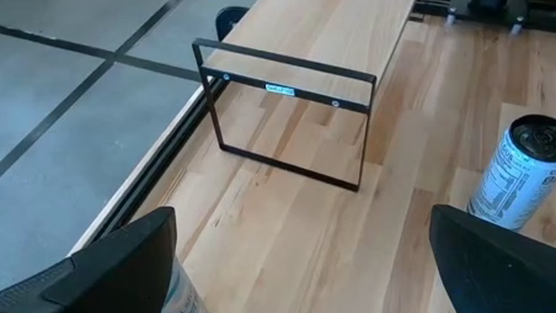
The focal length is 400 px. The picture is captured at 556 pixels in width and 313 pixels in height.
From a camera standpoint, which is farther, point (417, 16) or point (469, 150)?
point (417, 16)

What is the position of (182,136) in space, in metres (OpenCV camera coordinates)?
(-0.138, -0.029, 0.572)

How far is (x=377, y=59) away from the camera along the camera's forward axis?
0.438 m

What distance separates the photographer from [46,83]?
205.1 centimetres

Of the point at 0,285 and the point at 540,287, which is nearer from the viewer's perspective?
the point at 540,287

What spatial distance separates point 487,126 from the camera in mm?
559

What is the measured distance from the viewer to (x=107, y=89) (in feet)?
6.512

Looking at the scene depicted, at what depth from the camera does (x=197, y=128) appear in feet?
1.945

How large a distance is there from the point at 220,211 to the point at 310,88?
0.639 feet

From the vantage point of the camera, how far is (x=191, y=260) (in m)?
0.459

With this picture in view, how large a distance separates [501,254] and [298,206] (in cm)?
42.2

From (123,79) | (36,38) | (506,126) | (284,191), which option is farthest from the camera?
(36,38)

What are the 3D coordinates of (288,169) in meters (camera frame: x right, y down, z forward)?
(0.014, 0.017, 0.535)

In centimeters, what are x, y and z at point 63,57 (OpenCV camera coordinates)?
(-120.3, -55.5, 218.8)

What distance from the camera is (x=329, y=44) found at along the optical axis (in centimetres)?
46.2

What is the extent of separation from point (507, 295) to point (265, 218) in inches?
16.53

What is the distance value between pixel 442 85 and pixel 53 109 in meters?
1.884

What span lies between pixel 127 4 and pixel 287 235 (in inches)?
98.70

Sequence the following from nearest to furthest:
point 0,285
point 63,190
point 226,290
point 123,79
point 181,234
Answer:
point 226,290 → point 181,234 → point 0,285 → point 63,190 → point 123,79

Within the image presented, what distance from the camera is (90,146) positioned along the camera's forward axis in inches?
68.68

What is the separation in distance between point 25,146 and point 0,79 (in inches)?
23.87

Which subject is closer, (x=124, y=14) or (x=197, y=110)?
(x=197, y=110)

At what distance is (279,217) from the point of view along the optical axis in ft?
1.606
